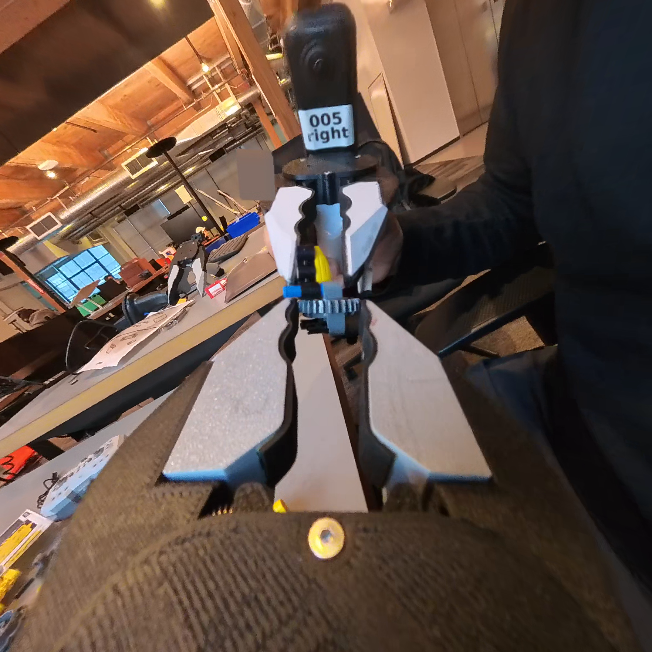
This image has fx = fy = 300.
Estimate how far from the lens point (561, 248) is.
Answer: Approximately 0.192 metres.
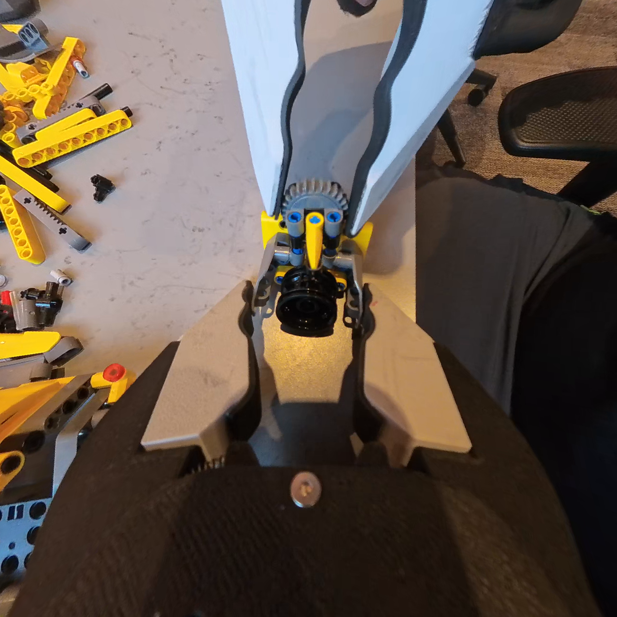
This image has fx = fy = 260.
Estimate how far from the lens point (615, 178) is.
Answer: Approximately 0.299 metres.
